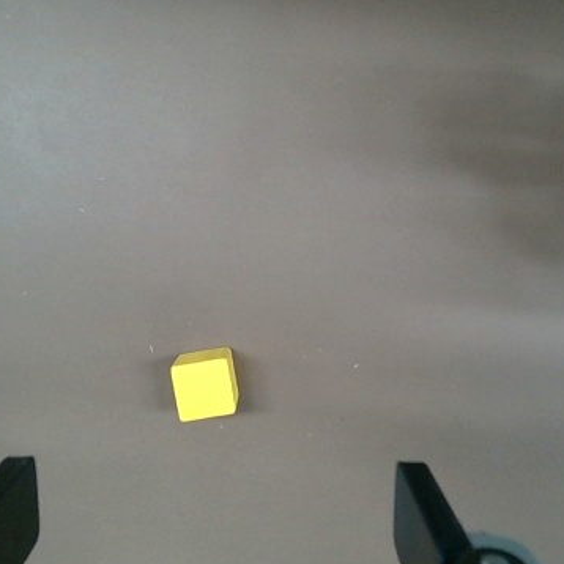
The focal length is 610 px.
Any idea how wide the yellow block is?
Roughly 54 mm.

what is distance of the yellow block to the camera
Roughly 517 mm.

